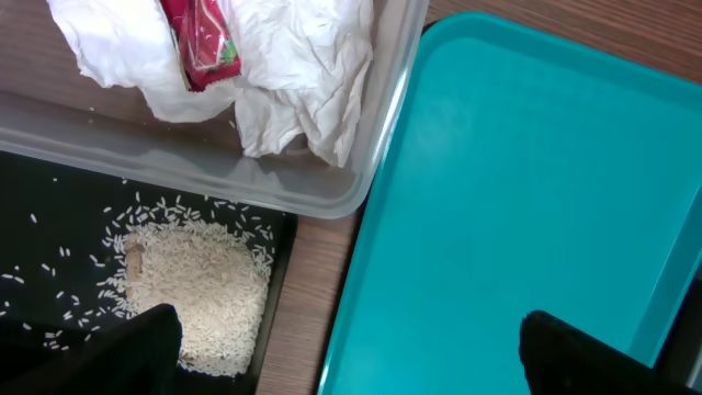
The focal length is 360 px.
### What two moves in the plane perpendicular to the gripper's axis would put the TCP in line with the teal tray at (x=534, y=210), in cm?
15.5 centimetres to the right; 6.8 centimetres down

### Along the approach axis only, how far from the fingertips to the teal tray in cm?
19.4 centimetres

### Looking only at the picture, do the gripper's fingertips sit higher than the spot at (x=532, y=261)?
no

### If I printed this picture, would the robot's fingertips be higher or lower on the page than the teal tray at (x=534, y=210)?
lower

